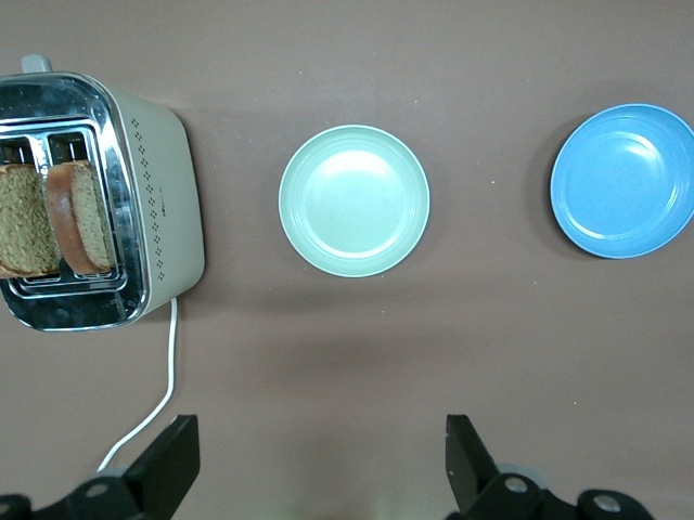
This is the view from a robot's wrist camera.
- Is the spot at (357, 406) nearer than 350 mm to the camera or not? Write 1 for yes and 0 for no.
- 0
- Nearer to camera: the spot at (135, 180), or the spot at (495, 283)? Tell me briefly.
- The spot at (135, 180), it seems.
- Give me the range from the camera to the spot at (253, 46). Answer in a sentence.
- That's 545 mm.
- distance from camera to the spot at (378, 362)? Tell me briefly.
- About 620 mm.
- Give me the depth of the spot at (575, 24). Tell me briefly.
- Somewhere near 534 mm.
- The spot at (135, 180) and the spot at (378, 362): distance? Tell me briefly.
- Straight line: 400 mm.
